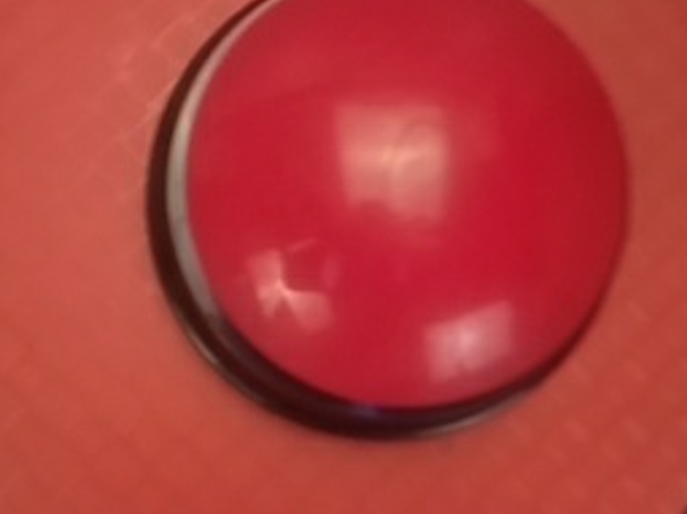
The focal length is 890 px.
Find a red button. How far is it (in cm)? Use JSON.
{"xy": [391, 195], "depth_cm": 14.0}
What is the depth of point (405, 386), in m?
0.145
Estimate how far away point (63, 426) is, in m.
0.172
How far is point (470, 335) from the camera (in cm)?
14.5
